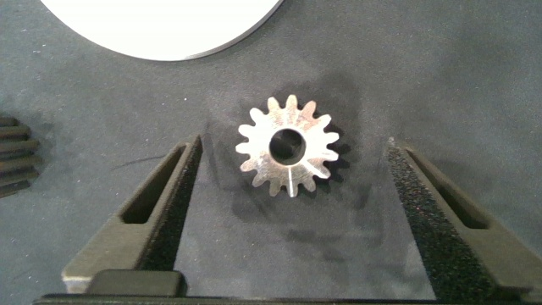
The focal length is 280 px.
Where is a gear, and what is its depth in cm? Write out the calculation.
Pixel: (289, 170)
Opposite edges: (236, 146), (326, 146)
Size in the image = 326 - 236 = 90 px
Physical size ~ 3.8 cm
Depth = focal length * physical size / size in the image = 280 * 3.8 / 90 = 11.8 cm
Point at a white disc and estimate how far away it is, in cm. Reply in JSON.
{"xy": [158, 30], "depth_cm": 12.3}
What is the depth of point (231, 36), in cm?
12.3
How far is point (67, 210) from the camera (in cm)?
14.2
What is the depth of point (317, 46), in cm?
12.9
